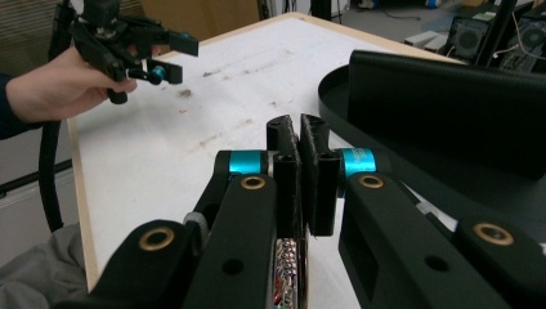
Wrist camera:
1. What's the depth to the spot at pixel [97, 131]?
0.406 meters.
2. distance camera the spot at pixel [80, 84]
0.329 meters.
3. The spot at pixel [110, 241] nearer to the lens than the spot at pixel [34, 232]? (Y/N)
Y.
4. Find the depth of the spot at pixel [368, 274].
0.070 meters.
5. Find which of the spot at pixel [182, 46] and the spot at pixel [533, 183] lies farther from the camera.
The spot at pixel [182, 46].
